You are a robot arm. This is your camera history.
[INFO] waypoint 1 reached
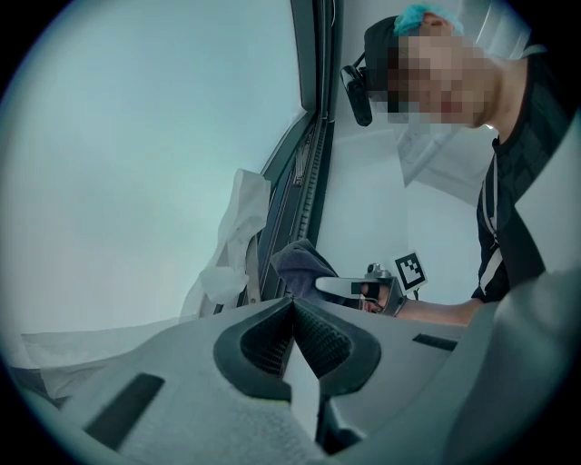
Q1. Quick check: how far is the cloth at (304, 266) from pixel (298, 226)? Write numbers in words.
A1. one hundred six millimetres

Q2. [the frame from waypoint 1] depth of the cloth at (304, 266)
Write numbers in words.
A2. two hundred twenty millimetres

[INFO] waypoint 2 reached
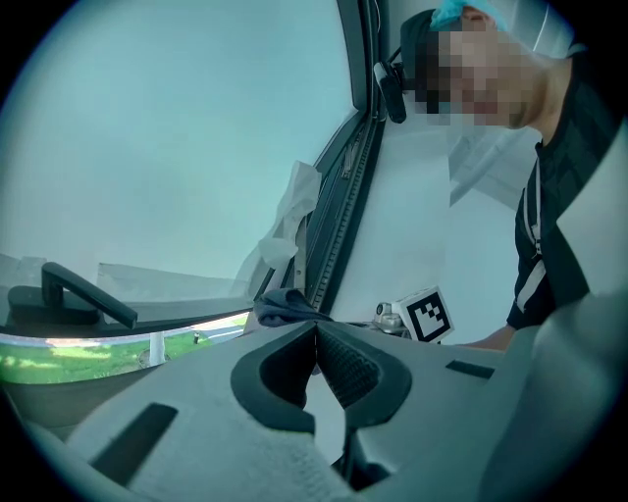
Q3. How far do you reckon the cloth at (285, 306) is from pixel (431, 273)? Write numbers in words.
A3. three hundred seventy millimetres

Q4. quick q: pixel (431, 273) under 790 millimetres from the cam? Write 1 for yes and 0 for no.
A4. 1

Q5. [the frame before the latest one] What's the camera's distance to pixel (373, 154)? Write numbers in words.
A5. three hundred ninety-seven millimetres

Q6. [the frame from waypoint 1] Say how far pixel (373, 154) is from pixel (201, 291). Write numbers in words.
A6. six hundred thirty-one millimetres

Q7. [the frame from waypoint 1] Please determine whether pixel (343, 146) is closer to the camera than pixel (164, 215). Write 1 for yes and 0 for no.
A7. 0

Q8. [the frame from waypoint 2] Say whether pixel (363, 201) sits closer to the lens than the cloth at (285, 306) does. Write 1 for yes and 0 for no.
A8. 0

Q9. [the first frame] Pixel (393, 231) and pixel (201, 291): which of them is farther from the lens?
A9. pixel (393, 231)

